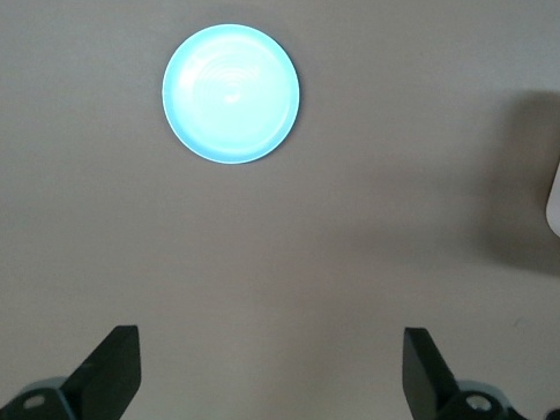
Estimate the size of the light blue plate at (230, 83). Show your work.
Physical size: about 18.5 cm
Opposite edges: (230, 24), (230, 163)
Apparent size = 163 - 24 = 139 px
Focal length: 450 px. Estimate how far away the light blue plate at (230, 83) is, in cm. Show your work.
Distance from the camera = focal length * physical size / apparent size = 450 * 18.5 / 139 = 59.9 cm
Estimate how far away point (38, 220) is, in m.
0.650
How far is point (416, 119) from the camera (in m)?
0.626
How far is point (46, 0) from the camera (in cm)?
59.9
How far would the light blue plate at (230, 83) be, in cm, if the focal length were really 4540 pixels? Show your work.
Distance from the camera = focal length * physical size / apparent size = 4540 * 18.5 / 139 = 604.2 cm
